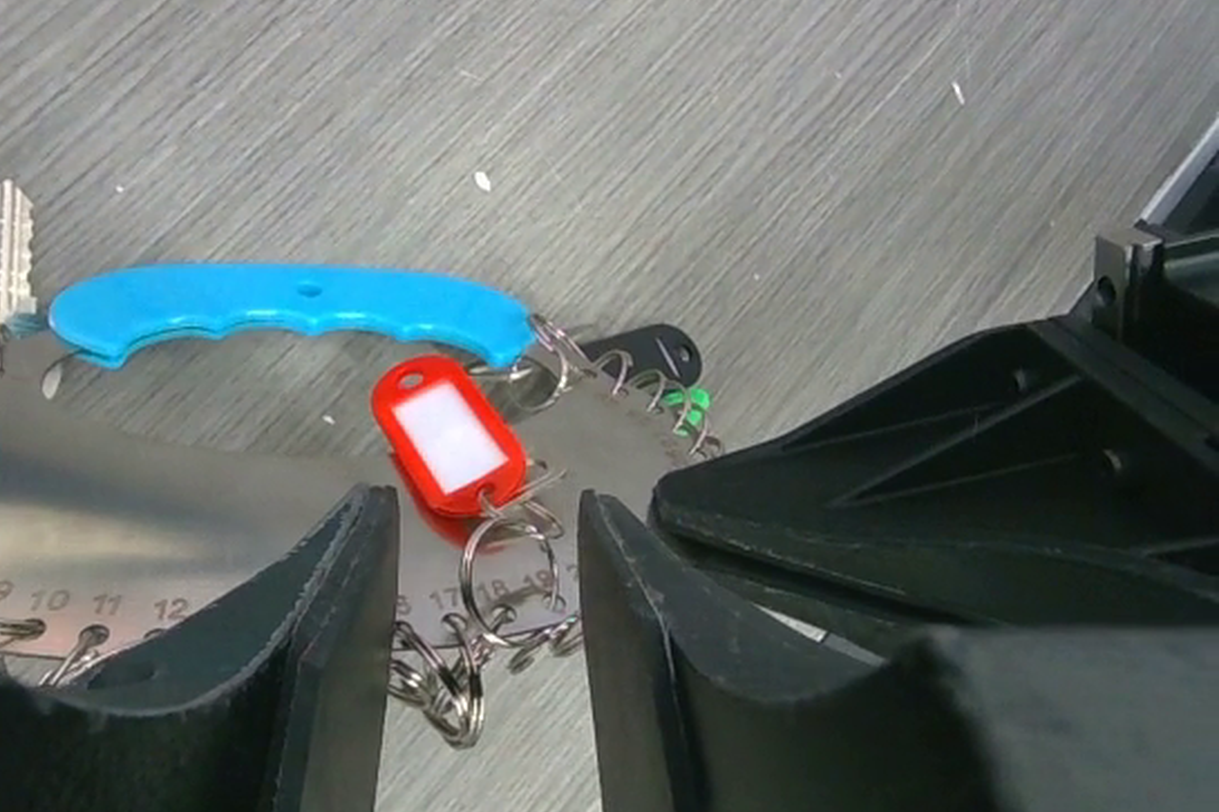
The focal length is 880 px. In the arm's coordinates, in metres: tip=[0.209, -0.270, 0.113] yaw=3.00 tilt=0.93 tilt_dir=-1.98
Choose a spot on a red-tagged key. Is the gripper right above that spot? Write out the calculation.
Red-tagged key: at (455, 446)
Spot straight below the gripper: (437, 485)
Gap right in the picture ≈ 0.005 m
Gap up in the picture ≈ 0.008 m
Picture right, in the arm's axes = (cos(yaw), sin(yaw)) = (cos(3.00), sin(3.00)) = (-0.990, 0.141)
Picture up, in the arm's axes = (-sin(yaw), cos(yaw)) = (-0.141, -0.990)
Move = gap right * picture right + gap up * picture up = 0.005 * (-0.990, 0.141) + 0.008 * (-0.141, -0.990) = (-0.006, -0.007) m
Target = tip + move = (0.209, -0.270) + (-0.006, -0.007) = (0.203, -0.277) m
Length of the move = sqrt((-0.006)^2 + (-0.007)^2) = 0.009 m
Lined up (within 0.02 m)? 0.009 < 0.02, so yes
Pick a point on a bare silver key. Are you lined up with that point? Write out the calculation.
Bare silver key: at (7, 305)
Spot straight below the gripper: (437, 485)
Gap right in the picture ≈ -0.088 m
Gap up in the picture ≈ 0.040 m
Picture right, in the arm's axes = (cos(yaw), sin(yaw)) = (cos(3.00), sin(3.00)) = (-0.990, 0.141)
Picture up, in the arm's axes = (-sin(yaw), cos(yaw)) = (-0.141, -0.990)
Move = gap right * picture right + gap up * picture up = -0.088 * (-0.990, 0.141) + 0.040 * (-0.141, -0.990) = (0.081, -0.052) m
Target = tip + move = (0.209, -0.270) + (0.081, -0.052) = (0.290, -0.322) m
Length of the move = sqrt(0.081^2 + (-0.052)^2) = 0.096 m
Lined up (within 0.02 m)? 0.096 >= 0.02, so no
